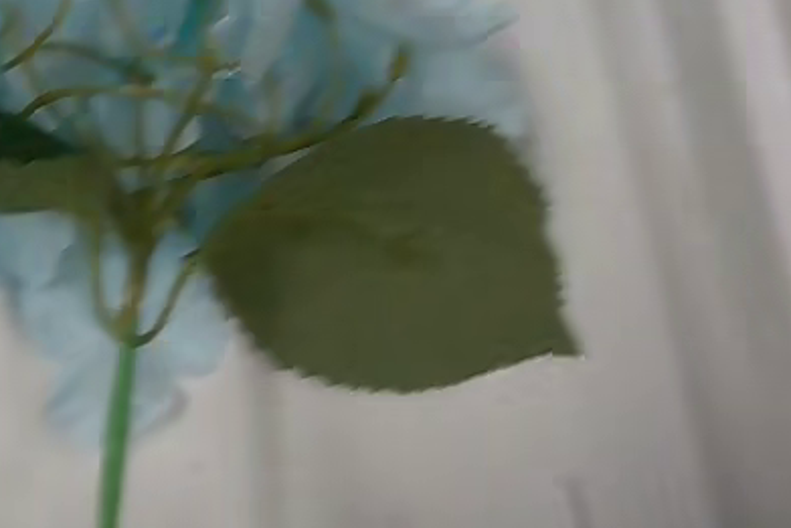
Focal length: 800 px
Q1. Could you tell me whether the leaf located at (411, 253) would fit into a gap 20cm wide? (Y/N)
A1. Y

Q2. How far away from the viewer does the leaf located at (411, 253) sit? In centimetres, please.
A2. approx. 22.8cm

